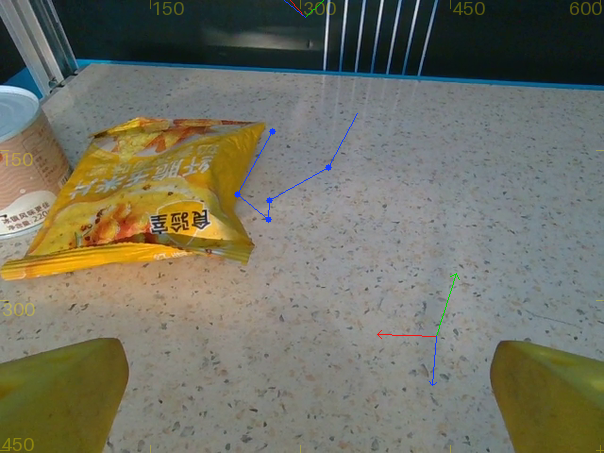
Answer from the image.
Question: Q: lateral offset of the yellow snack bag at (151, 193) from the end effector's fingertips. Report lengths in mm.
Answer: 85mm left

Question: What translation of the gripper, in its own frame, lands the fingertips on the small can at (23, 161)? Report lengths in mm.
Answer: 165mm left, 11mm up, 133mm forward

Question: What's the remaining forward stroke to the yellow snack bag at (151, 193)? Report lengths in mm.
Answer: 116mm

